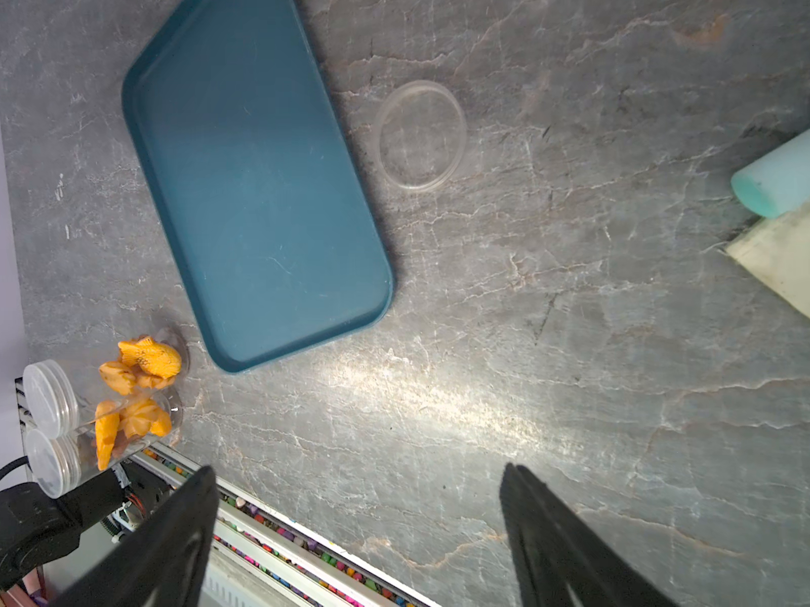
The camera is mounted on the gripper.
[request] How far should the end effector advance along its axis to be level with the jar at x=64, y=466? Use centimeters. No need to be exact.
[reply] 15 centimeters
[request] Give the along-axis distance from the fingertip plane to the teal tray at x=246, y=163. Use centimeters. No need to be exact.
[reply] 26 centimeters
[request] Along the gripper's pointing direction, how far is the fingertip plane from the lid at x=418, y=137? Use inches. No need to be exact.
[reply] 8 inches
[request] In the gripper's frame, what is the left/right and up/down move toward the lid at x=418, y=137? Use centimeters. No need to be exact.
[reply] Right: 4 centimeters, up: 7 centimeters
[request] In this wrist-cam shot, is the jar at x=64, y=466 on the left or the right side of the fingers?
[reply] Left
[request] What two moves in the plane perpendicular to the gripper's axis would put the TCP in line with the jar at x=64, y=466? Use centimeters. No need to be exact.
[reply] Left: 27 centimeters, down: 18 centimeters
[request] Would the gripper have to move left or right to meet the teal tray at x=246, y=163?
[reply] Left
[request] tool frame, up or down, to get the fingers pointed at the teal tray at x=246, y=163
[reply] Up
